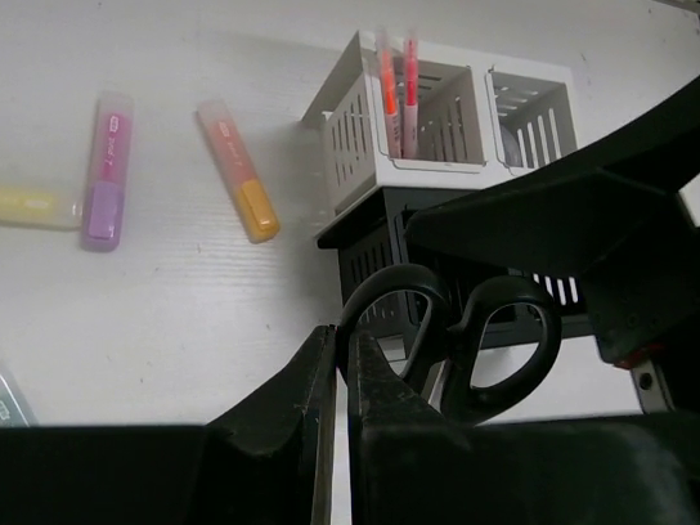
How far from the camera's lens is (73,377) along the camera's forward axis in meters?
0.34

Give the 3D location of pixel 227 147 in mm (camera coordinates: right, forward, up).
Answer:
(-96, 402, 90)

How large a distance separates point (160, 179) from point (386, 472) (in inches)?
15.50

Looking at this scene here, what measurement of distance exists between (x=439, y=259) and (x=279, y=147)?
0.17 metres

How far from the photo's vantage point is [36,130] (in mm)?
364

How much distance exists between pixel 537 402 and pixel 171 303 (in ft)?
1.13

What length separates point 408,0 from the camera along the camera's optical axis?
0.53 m

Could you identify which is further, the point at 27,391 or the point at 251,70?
the point at 251,70

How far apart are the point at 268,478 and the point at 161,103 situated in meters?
0.41

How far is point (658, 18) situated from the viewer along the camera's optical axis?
69.8 centimetres

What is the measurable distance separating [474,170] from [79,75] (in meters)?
0.30

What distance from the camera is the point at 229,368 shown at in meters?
0.38

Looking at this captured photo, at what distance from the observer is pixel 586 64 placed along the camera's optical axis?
0.61 m

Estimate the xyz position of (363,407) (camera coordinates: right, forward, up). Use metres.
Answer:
(0.002, 0.086, -0.025)

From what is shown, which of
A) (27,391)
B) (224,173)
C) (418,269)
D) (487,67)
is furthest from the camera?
(224,173)

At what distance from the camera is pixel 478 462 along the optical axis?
0.03 m

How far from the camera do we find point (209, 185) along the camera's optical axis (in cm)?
40.2

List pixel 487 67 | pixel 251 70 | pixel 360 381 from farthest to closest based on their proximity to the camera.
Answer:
pixel 251 70, pixel 487 67, pixel 360 381

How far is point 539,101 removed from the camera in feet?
1.36

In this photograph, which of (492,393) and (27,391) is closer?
(492,393)

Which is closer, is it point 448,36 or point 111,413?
point 111,413

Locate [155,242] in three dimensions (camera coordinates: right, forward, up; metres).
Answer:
(-0.144, 0.377, 0.015)
